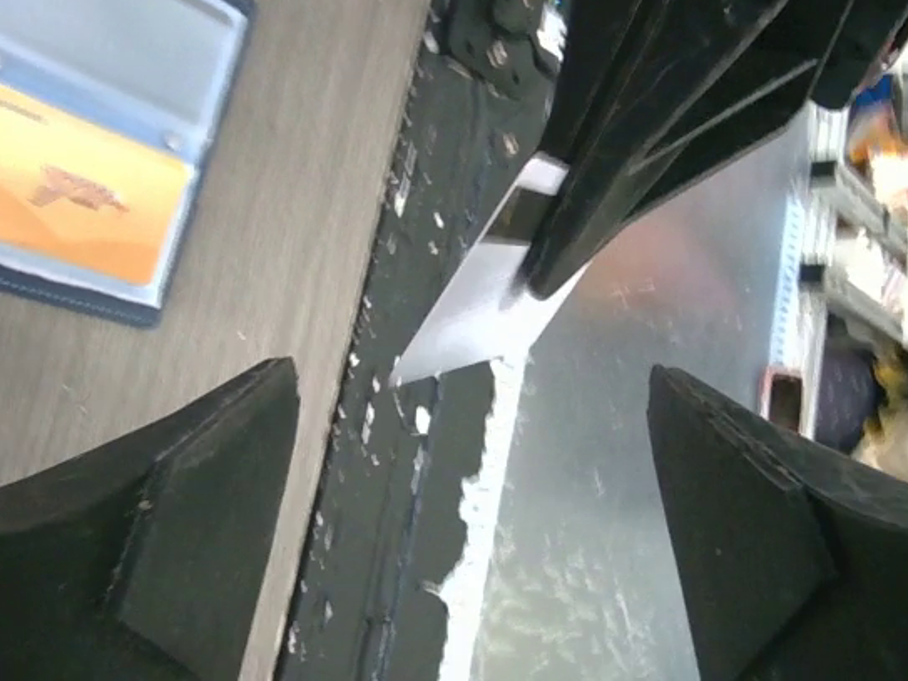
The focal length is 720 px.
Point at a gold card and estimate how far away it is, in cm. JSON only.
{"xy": [40, 183], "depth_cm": 27.1}
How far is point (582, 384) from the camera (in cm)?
50.8
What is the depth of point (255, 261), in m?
0.343
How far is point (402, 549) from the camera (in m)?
0.400
